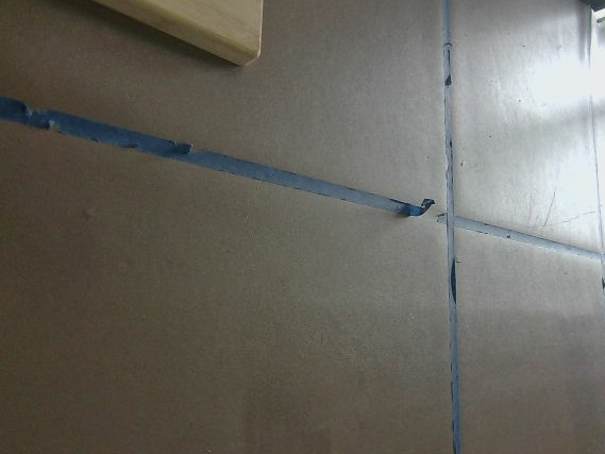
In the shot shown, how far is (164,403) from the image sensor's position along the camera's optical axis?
0.253 metres

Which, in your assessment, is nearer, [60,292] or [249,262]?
[60,292]

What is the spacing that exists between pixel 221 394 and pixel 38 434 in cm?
9.2

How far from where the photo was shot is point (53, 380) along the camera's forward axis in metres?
0.220

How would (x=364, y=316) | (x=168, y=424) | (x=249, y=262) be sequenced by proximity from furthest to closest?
1. (x=364, y=316)
2. (x=249, y=262)
3. (x=168, y=424)

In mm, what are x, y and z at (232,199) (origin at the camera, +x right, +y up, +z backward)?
(-42, 16, -295)

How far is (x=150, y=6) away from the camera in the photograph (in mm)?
257

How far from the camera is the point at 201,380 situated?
0.268 meters

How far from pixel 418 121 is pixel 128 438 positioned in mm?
333

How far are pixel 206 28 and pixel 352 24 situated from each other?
0.496ft

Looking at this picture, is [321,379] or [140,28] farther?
[321,379]

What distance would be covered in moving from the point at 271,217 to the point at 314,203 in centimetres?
3.9

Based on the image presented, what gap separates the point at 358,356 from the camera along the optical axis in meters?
0.351

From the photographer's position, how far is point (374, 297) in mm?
370

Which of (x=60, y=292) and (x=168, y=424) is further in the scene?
(x=168, y=424)

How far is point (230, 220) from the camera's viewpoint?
0.292m

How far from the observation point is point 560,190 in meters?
0.639

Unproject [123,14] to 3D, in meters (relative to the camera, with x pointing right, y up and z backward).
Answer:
(-0.092, 0.110, -0.260)

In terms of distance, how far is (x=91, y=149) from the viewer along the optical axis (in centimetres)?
24.3

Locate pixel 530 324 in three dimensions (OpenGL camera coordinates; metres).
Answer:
(0.251, -0.108, -0.539)

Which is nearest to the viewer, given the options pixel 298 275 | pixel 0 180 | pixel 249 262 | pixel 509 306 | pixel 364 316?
pixel 0 180

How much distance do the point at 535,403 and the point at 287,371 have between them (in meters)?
0.355

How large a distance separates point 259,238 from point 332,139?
10.0 centimetres
